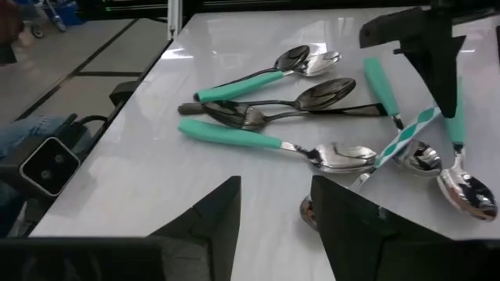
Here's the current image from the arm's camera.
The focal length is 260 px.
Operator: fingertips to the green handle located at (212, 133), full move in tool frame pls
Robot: left by 4.9 cm, down by 2.6 cm and forward by 14.7 cm
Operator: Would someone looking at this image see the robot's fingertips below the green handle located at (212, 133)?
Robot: yes
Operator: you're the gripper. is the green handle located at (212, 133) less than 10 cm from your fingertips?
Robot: no
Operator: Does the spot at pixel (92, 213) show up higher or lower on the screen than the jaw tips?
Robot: lower
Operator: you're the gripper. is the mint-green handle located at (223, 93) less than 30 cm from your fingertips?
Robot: yes
